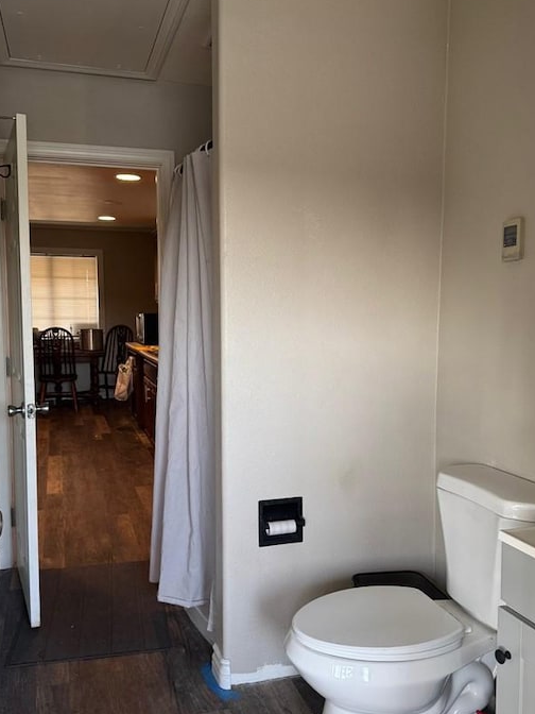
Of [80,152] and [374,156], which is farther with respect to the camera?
[80,152]

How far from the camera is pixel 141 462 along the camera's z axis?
206 inches

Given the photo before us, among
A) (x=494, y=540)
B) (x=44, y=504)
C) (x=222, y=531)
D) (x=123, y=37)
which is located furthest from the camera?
(x=44, y=504)

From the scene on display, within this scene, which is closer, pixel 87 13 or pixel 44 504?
pixel 87 13

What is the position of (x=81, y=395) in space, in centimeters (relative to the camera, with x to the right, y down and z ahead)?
(-243, 51, 818)

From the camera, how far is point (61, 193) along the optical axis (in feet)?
19.9

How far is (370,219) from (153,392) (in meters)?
3.51

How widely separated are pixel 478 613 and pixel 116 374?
7192mm

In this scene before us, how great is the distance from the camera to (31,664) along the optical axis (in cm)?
225

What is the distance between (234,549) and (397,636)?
0.67 m

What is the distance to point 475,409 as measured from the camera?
2.08 m

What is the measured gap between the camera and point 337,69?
7.03 feet

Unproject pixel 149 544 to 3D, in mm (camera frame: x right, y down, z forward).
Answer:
(-658, 1041, 3478)

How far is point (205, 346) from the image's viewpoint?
247 centimetres

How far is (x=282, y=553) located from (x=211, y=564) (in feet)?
1.52

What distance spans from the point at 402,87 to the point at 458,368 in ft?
3.22

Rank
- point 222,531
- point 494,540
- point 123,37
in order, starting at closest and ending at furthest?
point 494,540, point 222,531, point 123,37

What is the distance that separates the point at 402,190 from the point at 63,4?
1.39 metres

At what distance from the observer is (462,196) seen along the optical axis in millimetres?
2164

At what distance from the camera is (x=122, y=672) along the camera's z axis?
2.23 metres

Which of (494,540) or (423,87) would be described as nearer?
(494,540)

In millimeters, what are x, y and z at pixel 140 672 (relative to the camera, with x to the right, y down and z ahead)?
(-455, 1129, 2236)

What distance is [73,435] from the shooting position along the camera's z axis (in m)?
6.28
